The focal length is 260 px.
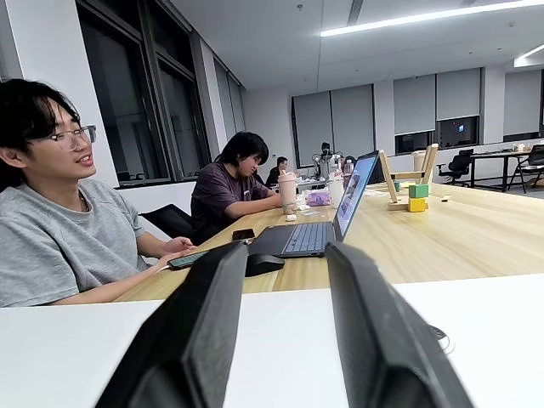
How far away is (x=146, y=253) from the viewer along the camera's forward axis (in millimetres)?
811

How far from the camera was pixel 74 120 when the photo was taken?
0.622 metres

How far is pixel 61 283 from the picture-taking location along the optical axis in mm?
530

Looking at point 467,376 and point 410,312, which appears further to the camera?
point 467,376

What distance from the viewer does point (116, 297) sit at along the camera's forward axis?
1.594ft

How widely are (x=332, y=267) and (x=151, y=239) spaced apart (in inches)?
33.85

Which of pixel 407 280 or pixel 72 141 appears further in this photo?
pixel 72 141

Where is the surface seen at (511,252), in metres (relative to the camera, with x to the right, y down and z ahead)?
(0.396, 0.052, 0.435)

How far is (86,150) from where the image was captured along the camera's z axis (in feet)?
2.072

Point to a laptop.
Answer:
[340,213]

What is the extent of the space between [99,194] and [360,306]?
34.89 inches

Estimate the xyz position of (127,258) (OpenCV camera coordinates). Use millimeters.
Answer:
(-421, 104, 723)

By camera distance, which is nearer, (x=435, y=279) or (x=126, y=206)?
(x=435, y=279)

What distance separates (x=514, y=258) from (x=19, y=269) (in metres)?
0.881

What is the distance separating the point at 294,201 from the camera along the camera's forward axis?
39.91 inches

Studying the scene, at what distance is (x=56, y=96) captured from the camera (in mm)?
598

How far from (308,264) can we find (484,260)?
285 mm

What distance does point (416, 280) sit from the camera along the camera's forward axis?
1.239ft
